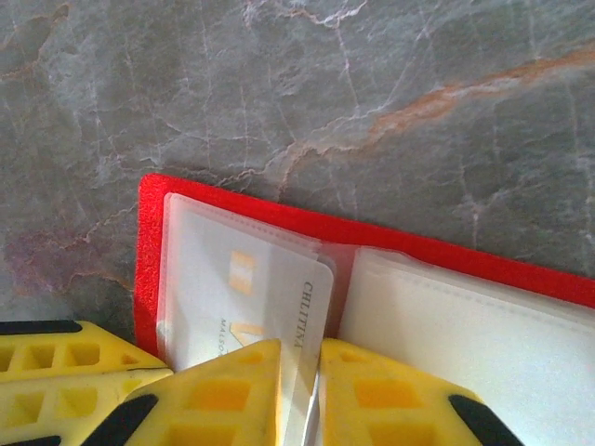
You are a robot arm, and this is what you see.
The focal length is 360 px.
1. Is the pale card seen at (237, 288) less than 20 cm from the camera?
A. Yes
B. No
A. Yes
2. Is pixel (70, 105) less than 7 cm from the camera?
A. No
B. Yes
A. No
3. Is pixel (91, 118) less than 8.9 cm from the camera?
A. No
B. Yes
A. No
